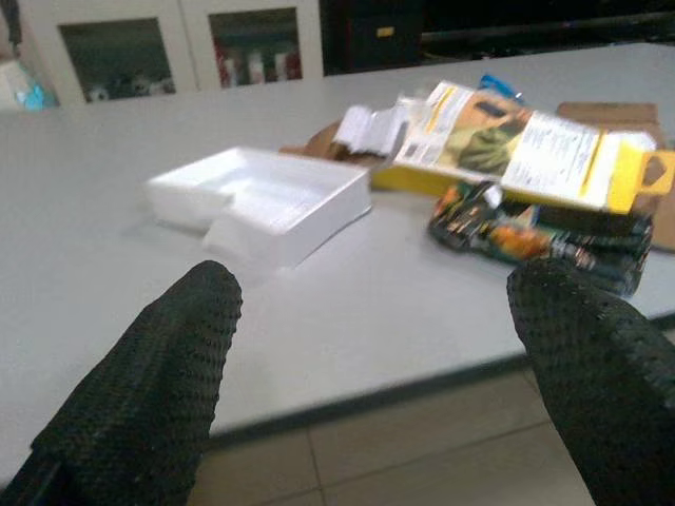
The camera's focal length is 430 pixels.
Question: how far is the spot at (384, 255) from the spot at (280, 62) in real life
Give it in cm. Format: JSON
Answer: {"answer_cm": 102.1}

Question: How far is the spot at (445, 483) to the spot at (161, 250)? Give it in cm. Format: JSON
Answer: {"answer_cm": 78.6}

Question: camera to the spot at (132, 351) longer than camera to the spot at (604, 153)? Format: JSON
Answer: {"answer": false}

Question: What is the Euclidean distance between the spot at (132, 351) and the spot at (604, 153)? Give it in cm. Format: JSON
Answer: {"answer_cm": 36.8}

Question: Which one is farther, camera-wise: the spot at (384, 255) or the spot at (613, 389)? Format: JSON
Answer: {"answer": "spot at (384, 255)"}

Question: For this image, determine the depth of the spot at (280, 62). Give it in cm. Format: JSON
Answer: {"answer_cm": 114.6}

Question: Tell me the distance from the camera to the spot at (445, 483). Give it in cm. Format: JSON
Answer: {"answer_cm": 83.5}

